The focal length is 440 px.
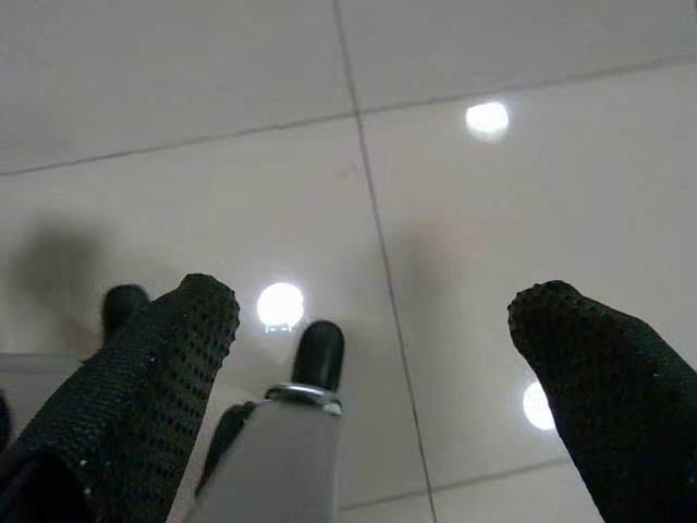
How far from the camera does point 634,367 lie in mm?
69

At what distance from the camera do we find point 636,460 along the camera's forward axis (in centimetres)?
6.5

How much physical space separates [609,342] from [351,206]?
561mm

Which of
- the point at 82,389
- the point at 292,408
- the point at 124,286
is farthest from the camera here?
the point at 124,286

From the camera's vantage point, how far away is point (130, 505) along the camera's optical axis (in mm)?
60

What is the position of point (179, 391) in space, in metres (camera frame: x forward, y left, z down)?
(0.074, 0.028, 0.022)

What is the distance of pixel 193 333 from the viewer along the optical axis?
0.262 feet

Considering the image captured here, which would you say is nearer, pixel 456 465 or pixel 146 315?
pixel 146 315

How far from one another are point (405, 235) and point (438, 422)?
261mm

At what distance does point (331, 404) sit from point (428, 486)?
0.298 m

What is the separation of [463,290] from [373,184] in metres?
0.196

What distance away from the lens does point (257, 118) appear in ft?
2.065

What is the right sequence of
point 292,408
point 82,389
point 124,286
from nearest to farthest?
point 82,389 < point 292,408 < point 124,286

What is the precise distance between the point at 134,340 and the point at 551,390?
0.080 meters

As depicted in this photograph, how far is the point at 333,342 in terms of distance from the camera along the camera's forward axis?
1.941 feet

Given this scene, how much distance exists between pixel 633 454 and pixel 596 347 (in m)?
0.018

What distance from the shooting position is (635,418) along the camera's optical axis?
0.066 meters

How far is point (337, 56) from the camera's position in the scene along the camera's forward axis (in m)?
0.635

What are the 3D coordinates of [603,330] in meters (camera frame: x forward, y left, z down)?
(0.076, -0.045, 0.013)

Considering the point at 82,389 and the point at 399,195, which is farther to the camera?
the point at 399,195

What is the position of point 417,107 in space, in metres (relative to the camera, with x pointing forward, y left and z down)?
(0.635, -0.103, -0.217)

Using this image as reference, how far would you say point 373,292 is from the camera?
62.0 cm

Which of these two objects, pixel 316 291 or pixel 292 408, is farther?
pixel 316 291
